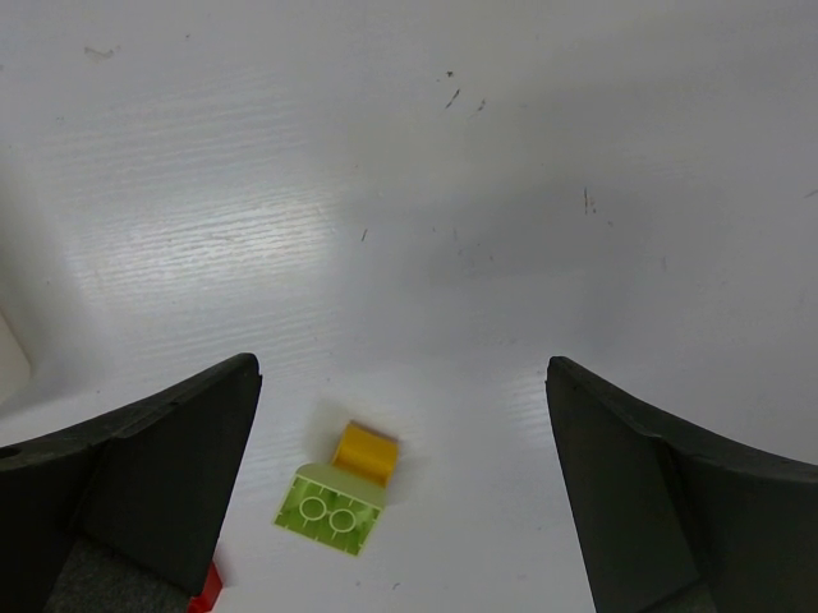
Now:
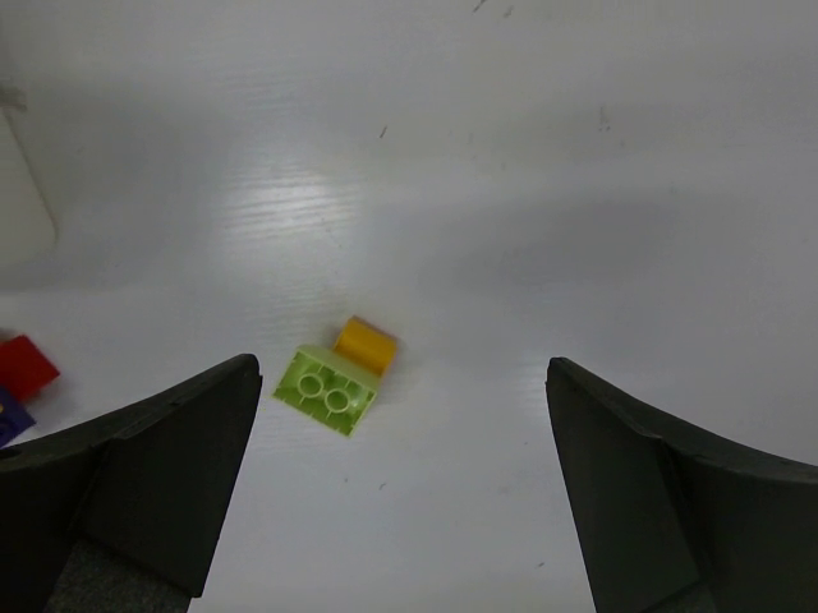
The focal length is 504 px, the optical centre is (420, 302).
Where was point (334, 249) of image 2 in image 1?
[324, 357]
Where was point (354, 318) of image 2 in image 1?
[351, 424]
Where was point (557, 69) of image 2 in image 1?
[537, 158]
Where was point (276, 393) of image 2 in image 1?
[278, 521]
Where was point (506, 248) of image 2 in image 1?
[501, 339]
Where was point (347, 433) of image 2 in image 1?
[355, 553]
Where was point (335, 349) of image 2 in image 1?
[335, 462]
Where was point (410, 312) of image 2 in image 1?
[409, 411]
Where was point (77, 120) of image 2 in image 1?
[43, 252]
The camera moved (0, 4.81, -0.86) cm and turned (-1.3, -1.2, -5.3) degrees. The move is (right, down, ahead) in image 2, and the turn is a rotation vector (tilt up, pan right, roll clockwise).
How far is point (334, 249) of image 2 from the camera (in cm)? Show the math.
Match in image 1: (324, 357)
Lens distortion: small
With the camera's turn undone = (324, 357) rotated by (1.3, 1.2, 5.3) degrees = (331, 337)
Shift in y = 337 − 249 = 88 px
Pixels from centre = 337 − 302 = 35 px
Depth = (focal length × move down − pixels from centre × move ahead) ÷ shift = (504 × 4.81 − 35 × (-0.86)) ÷ 88 = (2424.24 − (-30.1)) ÷ 88 = 2454.34 ÷ 88 = 27.9 cm
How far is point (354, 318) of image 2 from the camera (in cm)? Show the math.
Match in image 1: (351, 424)
Lens distortion: small
With the camera's turn undone = (351, 424) rotated by (1.3, 1.2, 5.3) degrees = (352, 405)
Shift in y = 405 − 318 = 87 px
Pixels from centre = 405 − 302 = 103 px
Depth = (focal length × move down − pixels from centre × move ahead) ÷ shift = (504 × 4.81 − 103 × (-0.86)) ÷ 87 = (2424.24 − (-88.58)) ÷ 87 = 2512.82 ÷ 87 = 28.9 cm
